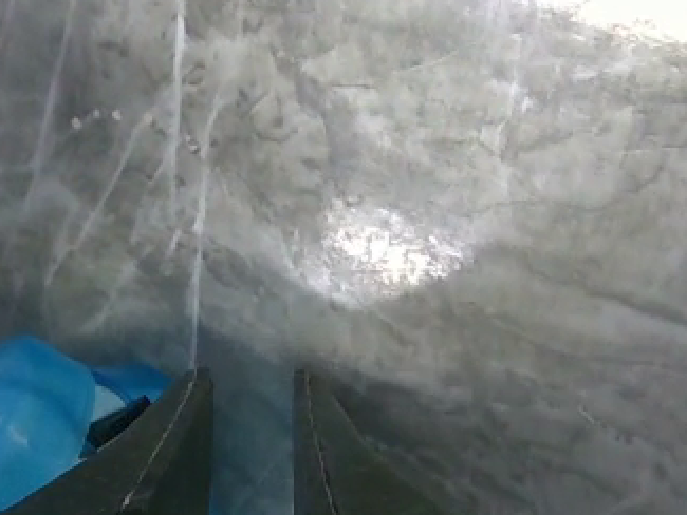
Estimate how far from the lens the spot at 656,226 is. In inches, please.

About 4 in.

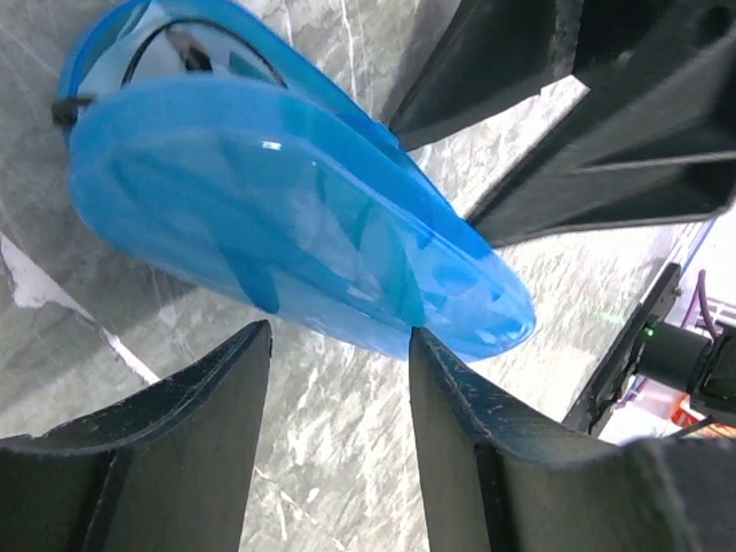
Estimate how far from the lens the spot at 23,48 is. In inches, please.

About 4 in.

